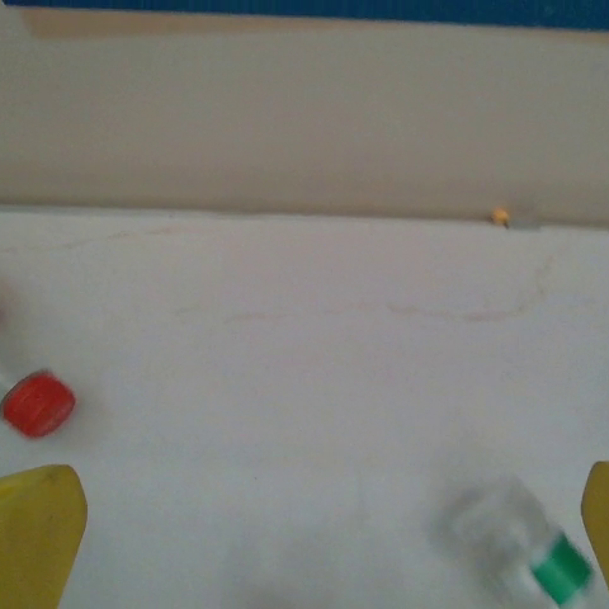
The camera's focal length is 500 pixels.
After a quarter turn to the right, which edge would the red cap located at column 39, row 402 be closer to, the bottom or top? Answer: top
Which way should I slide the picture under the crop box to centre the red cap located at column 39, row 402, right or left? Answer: right
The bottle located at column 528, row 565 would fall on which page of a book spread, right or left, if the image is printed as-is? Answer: right
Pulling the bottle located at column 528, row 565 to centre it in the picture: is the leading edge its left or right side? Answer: left
